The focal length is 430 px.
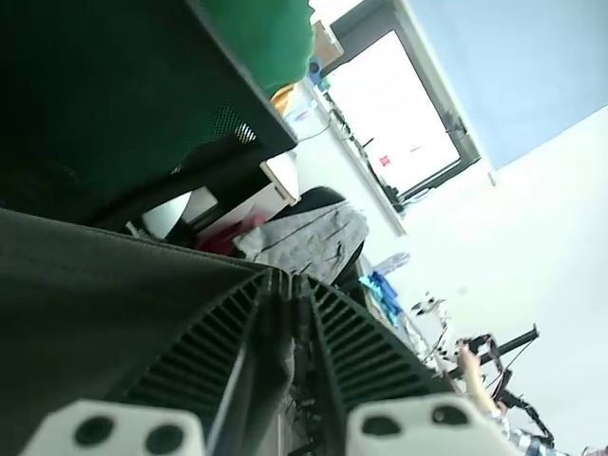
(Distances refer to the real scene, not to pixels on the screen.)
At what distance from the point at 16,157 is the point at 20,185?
43 millimetres

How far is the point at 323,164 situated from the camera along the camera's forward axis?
9.480 ft

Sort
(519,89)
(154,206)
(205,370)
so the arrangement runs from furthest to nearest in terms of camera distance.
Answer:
(519,89) > (154,206) > (205,370)

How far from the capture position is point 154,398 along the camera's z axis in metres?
0.083

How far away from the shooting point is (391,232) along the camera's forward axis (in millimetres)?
3030

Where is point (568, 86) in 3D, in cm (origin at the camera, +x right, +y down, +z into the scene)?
(152.7, -84.5, 256.3)

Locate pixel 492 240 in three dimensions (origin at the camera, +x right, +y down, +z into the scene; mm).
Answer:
(1262, 87, 3013)

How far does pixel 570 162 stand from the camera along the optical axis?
278.3 centimetres

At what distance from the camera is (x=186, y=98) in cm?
52.7

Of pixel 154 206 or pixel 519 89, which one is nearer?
pixel 154 206

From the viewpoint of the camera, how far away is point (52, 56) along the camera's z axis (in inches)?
19.26

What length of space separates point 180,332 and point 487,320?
3431mm

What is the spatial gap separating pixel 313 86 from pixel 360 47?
368 mm

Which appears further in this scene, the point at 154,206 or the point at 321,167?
the point at 321,167

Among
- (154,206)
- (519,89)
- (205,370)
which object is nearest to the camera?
(205,370)

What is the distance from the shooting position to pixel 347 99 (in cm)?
278.1

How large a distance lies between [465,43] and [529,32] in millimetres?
359

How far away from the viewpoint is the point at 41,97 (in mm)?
533

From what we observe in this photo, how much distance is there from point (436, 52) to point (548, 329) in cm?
213.7

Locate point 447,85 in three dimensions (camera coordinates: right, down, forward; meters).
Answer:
(0.819, -0.864, 2.604)

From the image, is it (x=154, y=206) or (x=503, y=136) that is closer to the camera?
(x=154, y=206)

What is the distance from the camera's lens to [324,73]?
273.9cm

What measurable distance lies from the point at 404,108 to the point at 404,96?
77 mm
